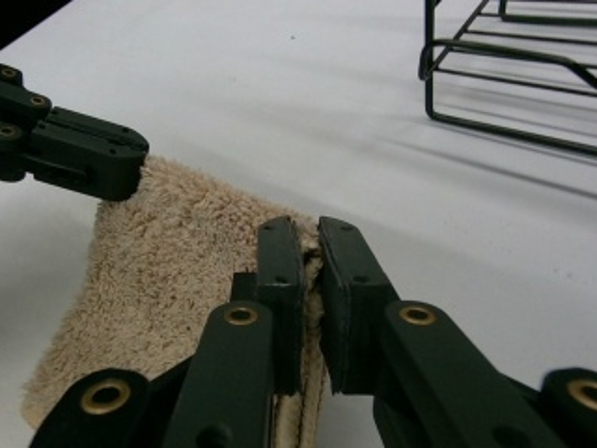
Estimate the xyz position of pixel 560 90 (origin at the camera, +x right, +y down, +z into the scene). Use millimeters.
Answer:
(142, -73, 230)

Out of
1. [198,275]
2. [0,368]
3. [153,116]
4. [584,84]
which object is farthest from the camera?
[153,116]

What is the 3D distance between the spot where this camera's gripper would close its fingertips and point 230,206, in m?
0.027

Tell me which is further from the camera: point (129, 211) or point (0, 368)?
point (0, 368)

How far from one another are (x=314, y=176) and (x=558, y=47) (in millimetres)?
167

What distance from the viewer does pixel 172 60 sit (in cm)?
36.0

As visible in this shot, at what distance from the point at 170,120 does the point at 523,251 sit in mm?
245

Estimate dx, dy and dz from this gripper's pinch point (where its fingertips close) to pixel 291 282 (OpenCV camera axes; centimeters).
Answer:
(-0.2, 0.4, -3.8)

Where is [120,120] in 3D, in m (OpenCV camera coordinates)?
(-0.145, -0.084, 0.319)

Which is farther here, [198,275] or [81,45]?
[81,45]

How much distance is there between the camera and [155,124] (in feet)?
0.997

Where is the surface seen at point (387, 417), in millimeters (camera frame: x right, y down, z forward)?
(15, 34, 72)

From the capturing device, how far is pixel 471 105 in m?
0.239

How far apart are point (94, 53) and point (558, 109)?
418 millimetres

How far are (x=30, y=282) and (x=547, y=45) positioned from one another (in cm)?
34.4

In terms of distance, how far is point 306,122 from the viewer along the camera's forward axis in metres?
0.263

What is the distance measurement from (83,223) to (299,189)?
14.4 centimetres

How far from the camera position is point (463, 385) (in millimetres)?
54

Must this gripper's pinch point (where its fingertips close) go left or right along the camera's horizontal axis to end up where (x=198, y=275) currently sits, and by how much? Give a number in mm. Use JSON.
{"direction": "left", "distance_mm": 34}

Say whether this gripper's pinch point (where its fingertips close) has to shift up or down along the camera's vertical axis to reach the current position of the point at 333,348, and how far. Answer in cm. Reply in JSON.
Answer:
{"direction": "down", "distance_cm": 1.8}

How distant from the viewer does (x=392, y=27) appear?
30.8cm

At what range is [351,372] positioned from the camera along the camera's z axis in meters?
0.078

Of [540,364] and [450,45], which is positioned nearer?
[540,364]

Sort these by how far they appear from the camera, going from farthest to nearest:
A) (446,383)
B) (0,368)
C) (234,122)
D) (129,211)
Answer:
(234,122), (0,368), (129,211), (446,383)

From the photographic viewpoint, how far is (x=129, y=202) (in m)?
0.157

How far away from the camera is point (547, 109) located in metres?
0.225
